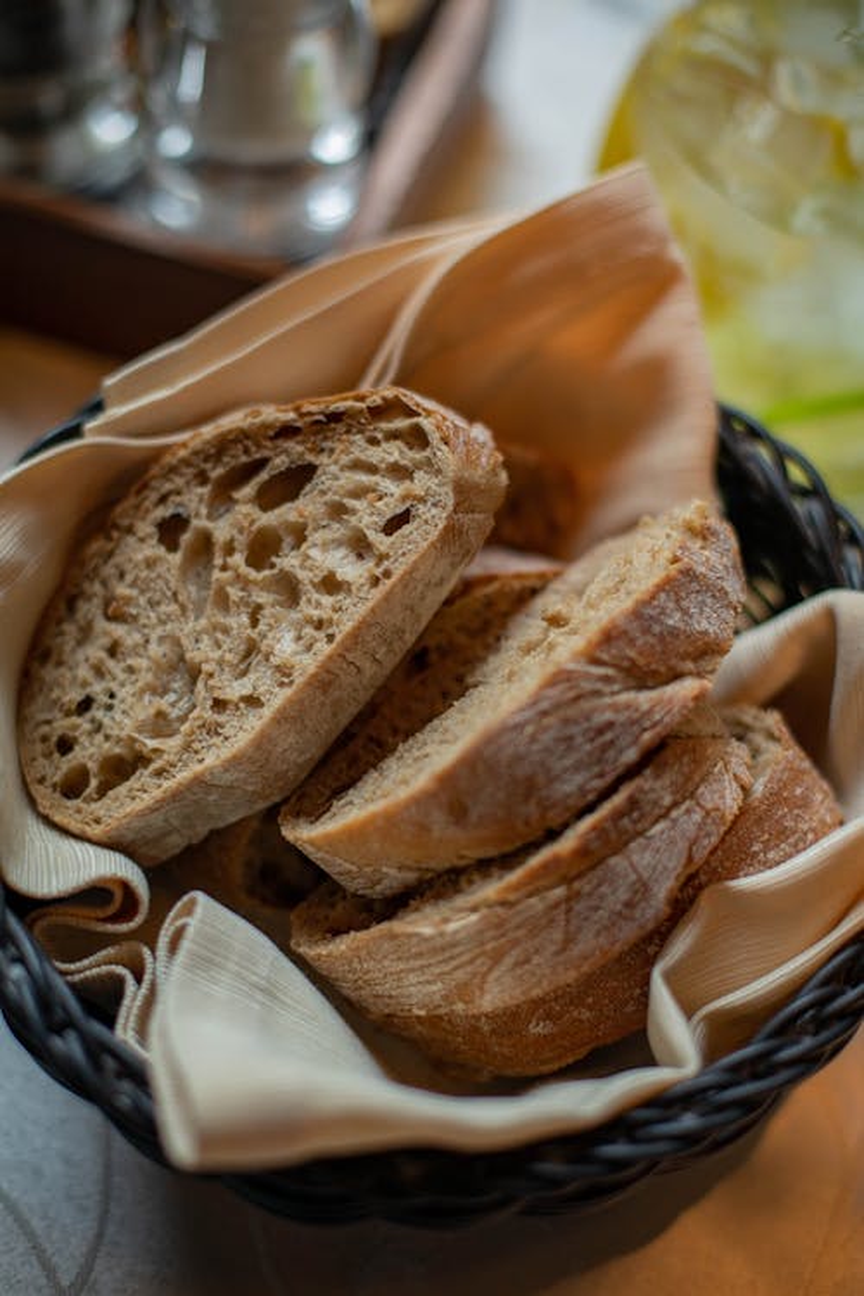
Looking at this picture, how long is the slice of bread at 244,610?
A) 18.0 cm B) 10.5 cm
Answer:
B
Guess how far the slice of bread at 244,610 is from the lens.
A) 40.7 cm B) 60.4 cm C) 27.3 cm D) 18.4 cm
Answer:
A
